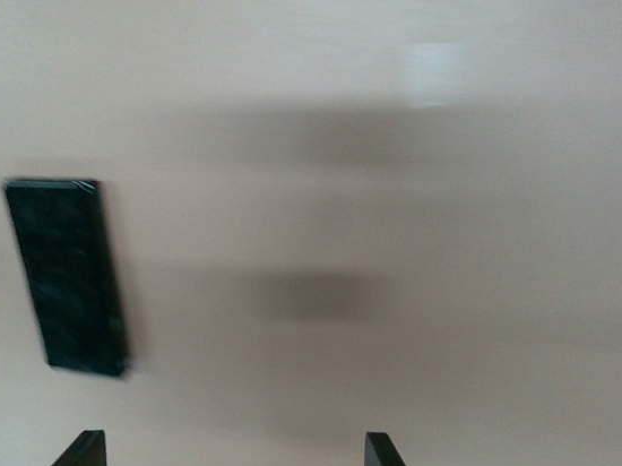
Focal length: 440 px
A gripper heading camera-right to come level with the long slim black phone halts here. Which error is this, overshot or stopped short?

Overshot.

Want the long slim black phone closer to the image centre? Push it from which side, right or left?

Left.

